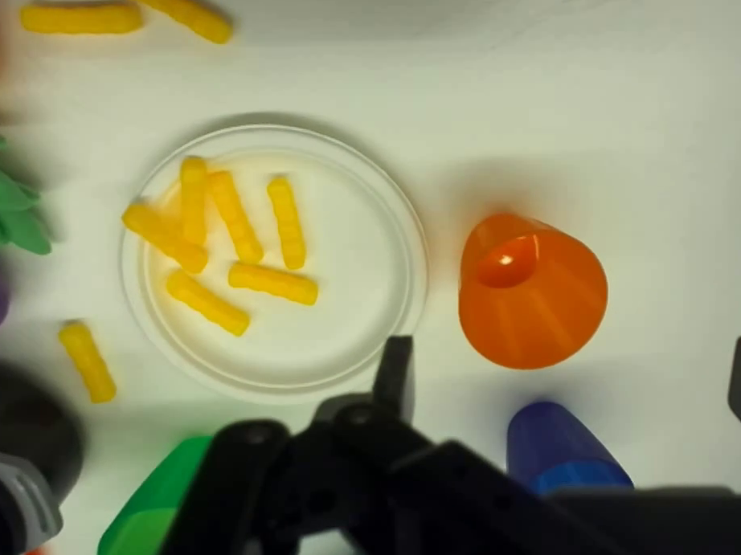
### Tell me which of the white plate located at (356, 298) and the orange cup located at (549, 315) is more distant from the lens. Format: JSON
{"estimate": "white plate"}

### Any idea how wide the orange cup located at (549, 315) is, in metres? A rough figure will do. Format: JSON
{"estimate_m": 0.08}

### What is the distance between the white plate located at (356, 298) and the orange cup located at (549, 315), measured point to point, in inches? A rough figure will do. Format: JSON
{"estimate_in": 5}

